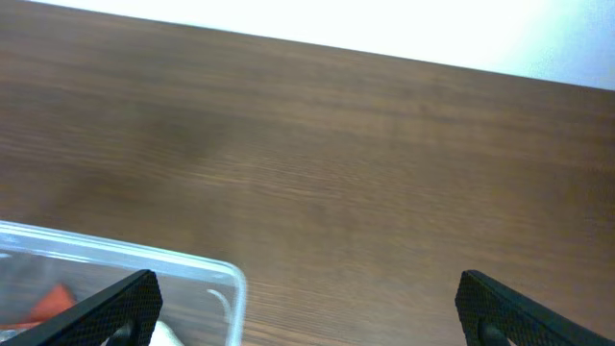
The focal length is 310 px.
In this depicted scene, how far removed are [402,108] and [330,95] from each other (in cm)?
10.3

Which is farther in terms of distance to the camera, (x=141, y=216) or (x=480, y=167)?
(x=480, y=167)

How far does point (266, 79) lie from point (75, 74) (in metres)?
0.264

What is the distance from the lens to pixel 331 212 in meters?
0.369

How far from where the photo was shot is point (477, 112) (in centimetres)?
44.4

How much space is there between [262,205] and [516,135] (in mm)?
362

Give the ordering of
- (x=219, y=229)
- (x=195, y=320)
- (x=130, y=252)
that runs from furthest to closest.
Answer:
1. (x=219, y=229)
2. (x=195, y=320)
3. (x=130, y=252)

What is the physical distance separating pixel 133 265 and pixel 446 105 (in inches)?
17.65

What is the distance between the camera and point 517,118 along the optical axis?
1.460ft

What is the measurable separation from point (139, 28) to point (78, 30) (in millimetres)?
89

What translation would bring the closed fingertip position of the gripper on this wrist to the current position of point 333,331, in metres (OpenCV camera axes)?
(0.030, 0.127, 0.221)

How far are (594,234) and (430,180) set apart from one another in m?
0.206

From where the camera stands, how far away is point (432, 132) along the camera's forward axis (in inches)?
16.74

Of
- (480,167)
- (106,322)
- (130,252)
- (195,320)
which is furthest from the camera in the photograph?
(480,167)

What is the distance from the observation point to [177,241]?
344 millimetres

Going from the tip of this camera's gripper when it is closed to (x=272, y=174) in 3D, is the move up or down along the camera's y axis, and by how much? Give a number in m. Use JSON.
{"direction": "up", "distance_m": 0.032}

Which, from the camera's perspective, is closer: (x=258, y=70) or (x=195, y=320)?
(x=195, y=320)

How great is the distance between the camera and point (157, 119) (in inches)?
16.01

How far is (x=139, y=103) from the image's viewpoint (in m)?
0.415

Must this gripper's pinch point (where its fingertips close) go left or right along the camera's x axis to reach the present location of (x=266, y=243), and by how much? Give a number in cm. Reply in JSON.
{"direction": "left", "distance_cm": 4.2}

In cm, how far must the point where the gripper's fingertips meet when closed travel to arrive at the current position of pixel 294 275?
25.4

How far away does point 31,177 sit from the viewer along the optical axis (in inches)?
14.31

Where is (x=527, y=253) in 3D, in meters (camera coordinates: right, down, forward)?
(0.261, 0.096, 0.363)

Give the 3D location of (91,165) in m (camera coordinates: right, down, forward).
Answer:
(-0.257, -0.007, 0.374)

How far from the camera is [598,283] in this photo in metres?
0.354

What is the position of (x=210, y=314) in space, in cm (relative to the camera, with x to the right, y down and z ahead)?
(-9.5, 14.5, 31.5)
